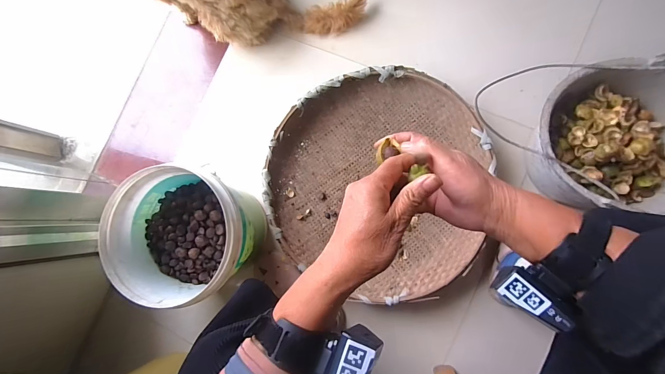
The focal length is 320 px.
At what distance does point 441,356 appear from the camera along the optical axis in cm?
71.0

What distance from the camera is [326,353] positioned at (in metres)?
0.260

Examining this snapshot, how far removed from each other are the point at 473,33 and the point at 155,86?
98.7 cm

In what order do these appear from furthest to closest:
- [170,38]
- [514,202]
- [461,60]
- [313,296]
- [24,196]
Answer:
[461,60] > [170,38] > [24,196] > [514,202] > [313,296]

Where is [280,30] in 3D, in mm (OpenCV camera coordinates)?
(-137, -411, 832)

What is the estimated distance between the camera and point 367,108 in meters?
0.753

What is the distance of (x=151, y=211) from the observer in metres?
0.682

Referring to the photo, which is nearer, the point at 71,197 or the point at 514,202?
the point at 514,202

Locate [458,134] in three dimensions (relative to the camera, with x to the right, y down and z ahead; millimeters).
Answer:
(283, -118, 713)

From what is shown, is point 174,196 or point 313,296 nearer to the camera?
point 313,296

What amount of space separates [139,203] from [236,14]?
0.470 m

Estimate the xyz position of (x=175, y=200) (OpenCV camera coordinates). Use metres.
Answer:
(-0.340, 0.030, 0.685)

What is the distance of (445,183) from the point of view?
31.2 cm

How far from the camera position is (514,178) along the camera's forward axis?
2.394 feet

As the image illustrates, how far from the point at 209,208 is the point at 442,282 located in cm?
51.3

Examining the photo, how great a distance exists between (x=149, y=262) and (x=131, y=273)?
0.188 feet

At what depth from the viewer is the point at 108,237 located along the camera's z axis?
0.591 metres

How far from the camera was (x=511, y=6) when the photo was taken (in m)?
0.998

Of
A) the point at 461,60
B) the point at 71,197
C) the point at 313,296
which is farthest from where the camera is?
the point at 461,60

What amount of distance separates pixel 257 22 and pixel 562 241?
0.772 meters

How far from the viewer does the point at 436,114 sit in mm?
723

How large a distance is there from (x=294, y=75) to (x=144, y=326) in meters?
0.840

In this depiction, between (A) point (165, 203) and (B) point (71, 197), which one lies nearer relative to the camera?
(A) point (165, 203)
